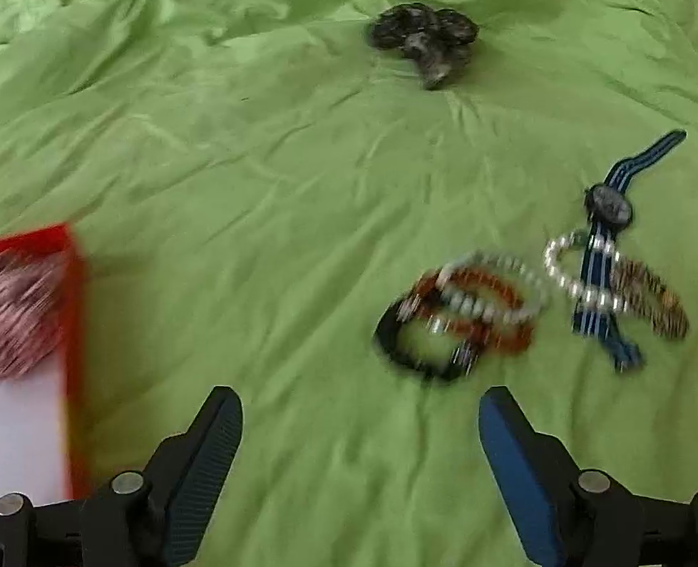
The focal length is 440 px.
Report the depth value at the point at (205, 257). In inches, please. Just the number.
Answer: 9.3
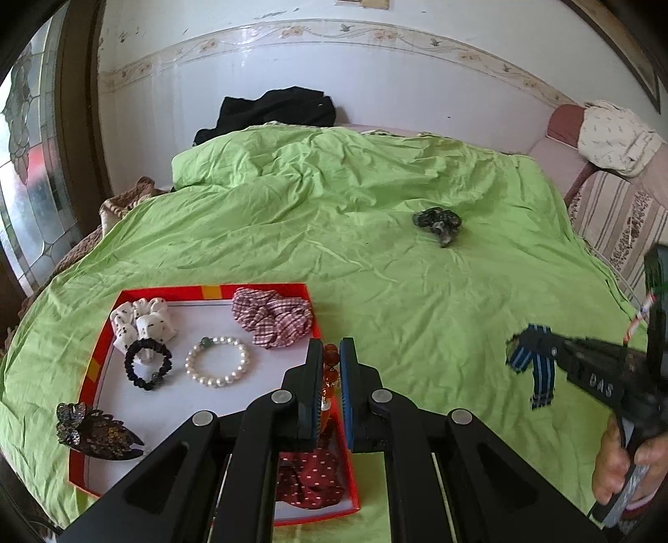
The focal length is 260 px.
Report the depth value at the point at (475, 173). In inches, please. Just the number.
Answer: 21.3
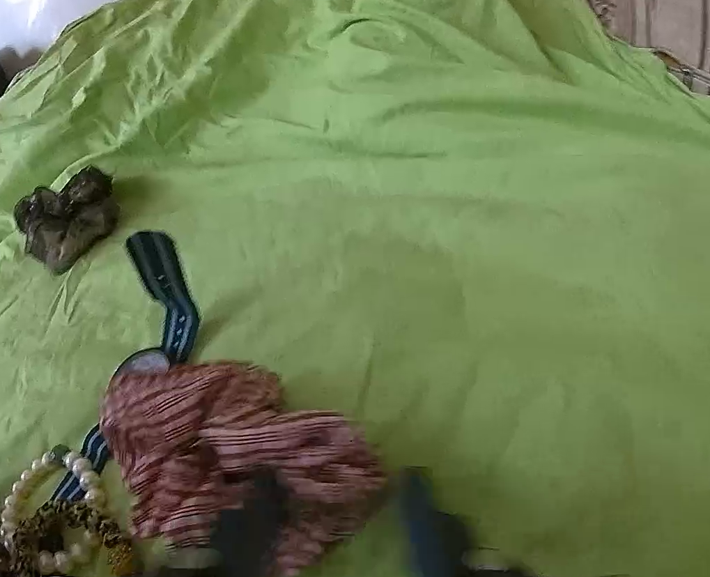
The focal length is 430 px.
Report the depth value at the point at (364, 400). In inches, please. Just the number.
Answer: 5.9
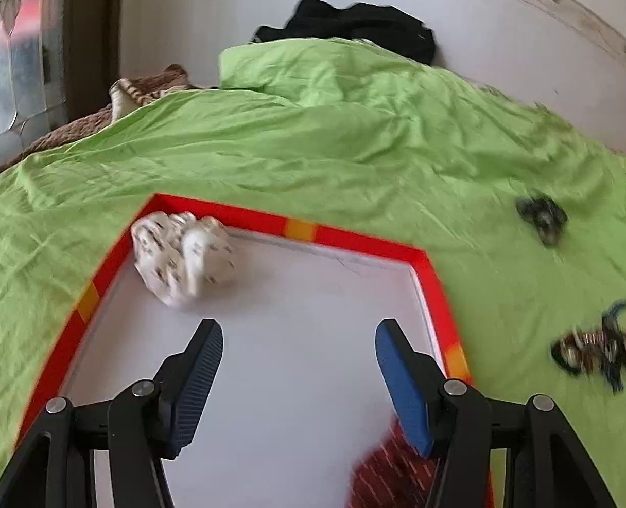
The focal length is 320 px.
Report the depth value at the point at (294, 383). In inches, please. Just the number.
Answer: 7.5
